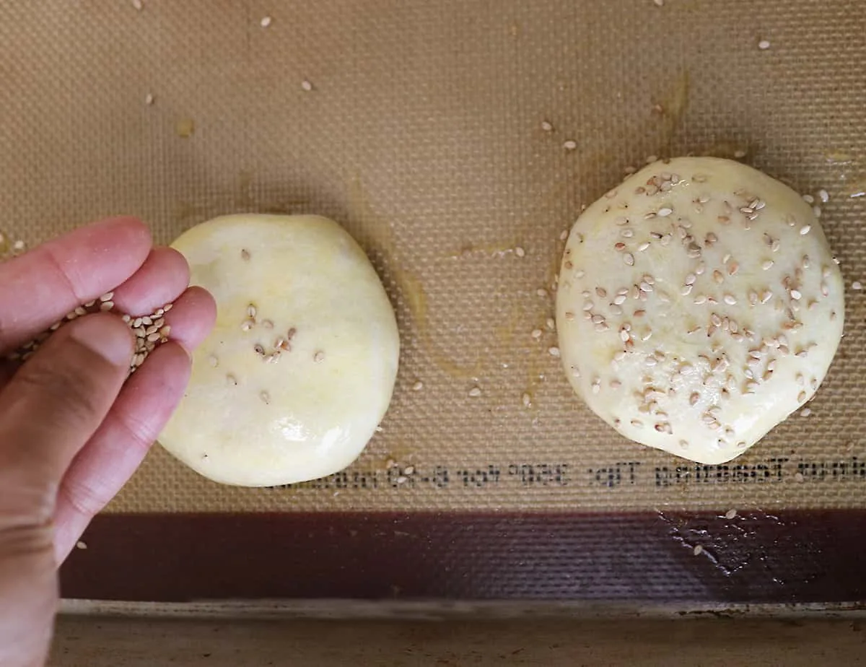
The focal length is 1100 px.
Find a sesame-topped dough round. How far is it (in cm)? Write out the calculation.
Location: (698, 306)
Endpoints: (678, 454), (719, 160)
Apparent size = sqrt((719 - 678)^2 + (454 - 160)^2) = 297 px
Real size ≈ 8.8 cm
Depth = focal length * real size / apparent size = 1100 * 8.8 / 297 = 32.6 cm
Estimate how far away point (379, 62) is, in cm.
36.6
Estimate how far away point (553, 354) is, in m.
0.360
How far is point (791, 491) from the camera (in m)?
0.354
